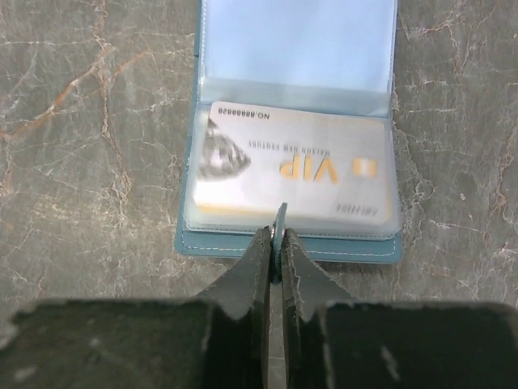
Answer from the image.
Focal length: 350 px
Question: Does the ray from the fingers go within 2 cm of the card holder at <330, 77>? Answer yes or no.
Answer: no

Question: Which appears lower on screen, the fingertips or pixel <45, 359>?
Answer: pixel <45, 359>

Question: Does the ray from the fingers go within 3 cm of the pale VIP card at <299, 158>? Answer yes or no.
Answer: yes

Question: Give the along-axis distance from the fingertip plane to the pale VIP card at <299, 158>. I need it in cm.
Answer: ~3.6 cm

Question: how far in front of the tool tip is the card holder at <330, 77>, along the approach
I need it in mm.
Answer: ~72 mm

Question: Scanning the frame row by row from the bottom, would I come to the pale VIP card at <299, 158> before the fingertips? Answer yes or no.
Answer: no

